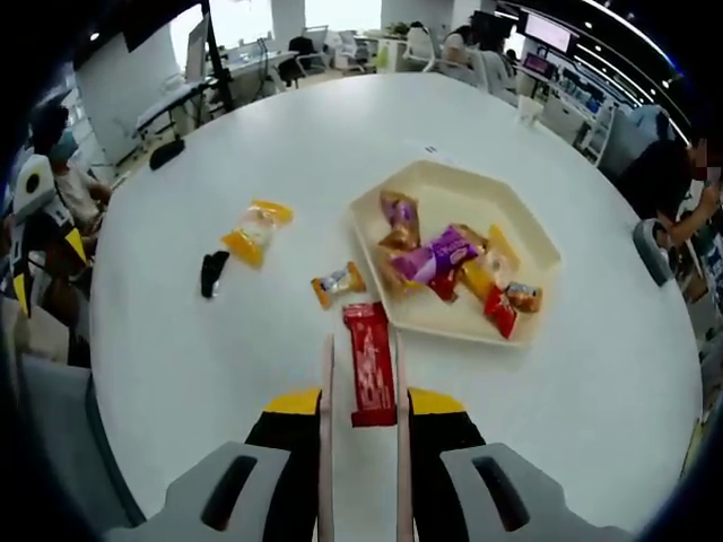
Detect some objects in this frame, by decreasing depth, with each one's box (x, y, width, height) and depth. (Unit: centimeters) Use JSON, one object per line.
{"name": "beige octagonal tray", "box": [350, 160, 211, 187], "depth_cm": 25.5}
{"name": "yellow snack packet", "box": [221, 200, 72, 69], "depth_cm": 21.2}
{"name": "brown wrapped candy", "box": [378, 191, 42, 60], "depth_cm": 20.9}
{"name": "yellow snack packet", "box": [488, 225, 32, 48], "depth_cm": 20.0}
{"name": "brown wrapped candy", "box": [506, 282, 37, 31], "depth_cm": 17.8}
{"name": "purple wrapped candy", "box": [391, 226, 88, 59], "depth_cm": 17.7}

